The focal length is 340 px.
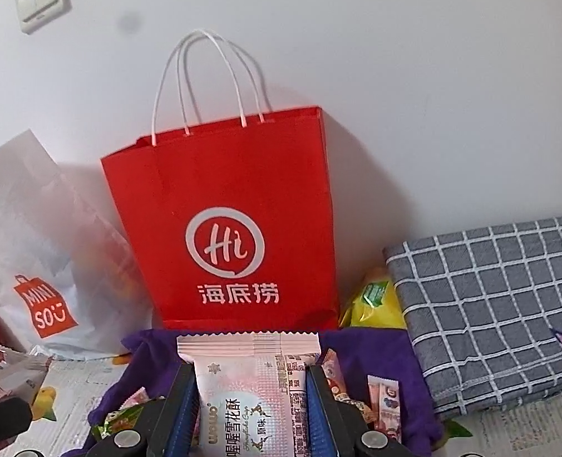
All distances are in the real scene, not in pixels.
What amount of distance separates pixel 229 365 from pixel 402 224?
15.33 inches

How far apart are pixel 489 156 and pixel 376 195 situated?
6.78 inches

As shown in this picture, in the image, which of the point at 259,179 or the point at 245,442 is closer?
the point at 245,442

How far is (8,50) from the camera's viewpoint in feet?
1.137

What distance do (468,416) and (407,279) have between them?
176 mm

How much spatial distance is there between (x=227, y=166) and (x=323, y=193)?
0.304 ft

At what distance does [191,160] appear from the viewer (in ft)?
1.038

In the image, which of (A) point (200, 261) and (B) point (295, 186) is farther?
(A) point (200, 261)

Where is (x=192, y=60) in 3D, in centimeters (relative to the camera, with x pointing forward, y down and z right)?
(36.9, -20.5, -9.9)

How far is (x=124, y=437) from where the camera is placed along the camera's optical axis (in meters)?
0.067

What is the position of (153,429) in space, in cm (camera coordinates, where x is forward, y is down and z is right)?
(7.3, 5.1, -3.3)

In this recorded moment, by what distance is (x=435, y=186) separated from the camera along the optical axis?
42.0 centimetres

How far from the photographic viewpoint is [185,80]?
0.380m

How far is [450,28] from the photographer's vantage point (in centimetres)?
32.7

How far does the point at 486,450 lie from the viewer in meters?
0.236

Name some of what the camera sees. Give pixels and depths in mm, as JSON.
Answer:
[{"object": "pink snack packet", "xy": [252, 426], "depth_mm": 92}]

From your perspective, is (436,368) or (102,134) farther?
(102,134)

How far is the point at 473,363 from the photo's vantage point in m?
0.300
